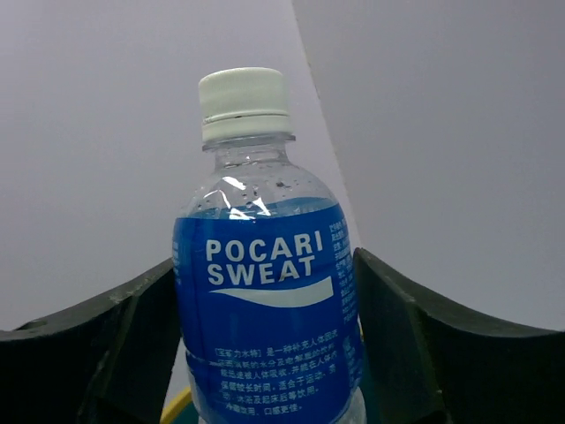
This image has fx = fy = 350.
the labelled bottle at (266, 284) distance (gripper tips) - 1.6 inches.
